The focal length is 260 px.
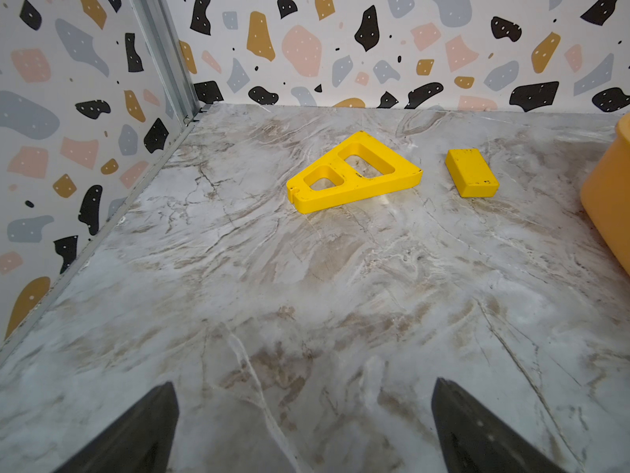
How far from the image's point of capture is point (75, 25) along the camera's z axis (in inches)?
11.03

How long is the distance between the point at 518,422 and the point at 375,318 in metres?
0.091

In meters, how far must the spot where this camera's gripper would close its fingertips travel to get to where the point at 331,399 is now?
0.074

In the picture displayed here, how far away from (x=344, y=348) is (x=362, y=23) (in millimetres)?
384

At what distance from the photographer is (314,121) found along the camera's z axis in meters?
0.373

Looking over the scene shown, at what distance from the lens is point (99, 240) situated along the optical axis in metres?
0.252

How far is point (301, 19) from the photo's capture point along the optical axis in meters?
0.366

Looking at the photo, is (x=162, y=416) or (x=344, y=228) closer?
(x=162, y=416)

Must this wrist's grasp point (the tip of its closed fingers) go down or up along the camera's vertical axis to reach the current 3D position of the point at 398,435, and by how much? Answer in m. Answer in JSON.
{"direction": "down", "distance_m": 0.049}

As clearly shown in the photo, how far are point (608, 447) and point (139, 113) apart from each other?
0.532 m

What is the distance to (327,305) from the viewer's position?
0.195 m

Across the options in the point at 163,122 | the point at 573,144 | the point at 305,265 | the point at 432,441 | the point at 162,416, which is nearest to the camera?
the point at 162,416

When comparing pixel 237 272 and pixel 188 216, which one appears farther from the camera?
pixel 188 216

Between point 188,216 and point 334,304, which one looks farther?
point 188,216

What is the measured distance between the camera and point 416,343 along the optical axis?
6.97 inches

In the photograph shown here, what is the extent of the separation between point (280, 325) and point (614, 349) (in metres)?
0.214

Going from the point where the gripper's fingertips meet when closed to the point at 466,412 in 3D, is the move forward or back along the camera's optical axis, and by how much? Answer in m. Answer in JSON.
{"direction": "back", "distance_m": 0.017}

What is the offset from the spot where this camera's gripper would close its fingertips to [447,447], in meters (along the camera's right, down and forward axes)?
(0.046, 0.010, -0.008)

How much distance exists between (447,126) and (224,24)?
1.092 ft

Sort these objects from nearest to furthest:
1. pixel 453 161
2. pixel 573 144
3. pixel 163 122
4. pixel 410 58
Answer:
pixel 453 161
pixel 573 144
pixel 410 58
pixel 163 122

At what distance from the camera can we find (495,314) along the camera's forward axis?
18.9 cm

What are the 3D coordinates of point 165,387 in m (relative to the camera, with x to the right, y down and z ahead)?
(-0.051, 0.048, 0.086)

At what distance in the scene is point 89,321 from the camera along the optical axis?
190 mm

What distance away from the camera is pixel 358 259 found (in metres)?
0.222

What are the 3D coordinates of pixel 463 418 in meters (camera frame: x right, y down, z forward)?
(0.043, 0.049, 0.076)

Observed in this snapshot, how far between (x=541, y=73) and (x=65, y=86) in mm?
581

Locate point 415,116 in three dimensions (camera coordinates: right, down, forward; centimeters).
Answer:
(13.6, -15.1, 37.3)
